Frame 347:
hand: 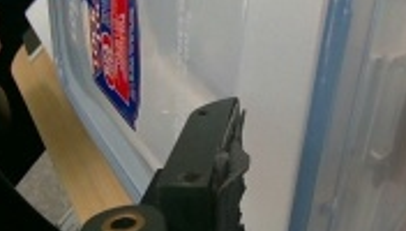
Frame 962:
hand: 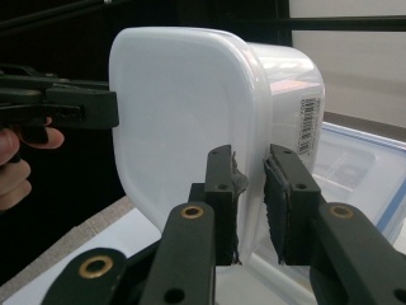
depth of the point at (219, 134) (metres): 0.126
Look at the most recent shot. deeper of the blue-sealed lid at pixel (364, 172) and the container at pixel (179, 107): blue-sealed lid
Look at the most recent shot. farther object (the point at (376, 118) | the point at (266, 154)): point at (376, 118)
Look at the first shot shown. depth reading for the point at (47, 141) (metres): 0.404
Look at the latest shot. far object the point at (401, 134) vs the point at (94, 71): point at (401, 134)
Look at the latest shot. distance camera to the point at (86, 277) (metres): 0.054
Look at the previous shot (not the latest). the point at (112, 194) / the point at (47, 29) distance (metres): 0.225
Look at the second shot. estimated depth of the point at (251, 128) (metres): 0.101
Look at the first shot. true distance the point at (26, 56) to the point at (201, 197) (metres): 0.485
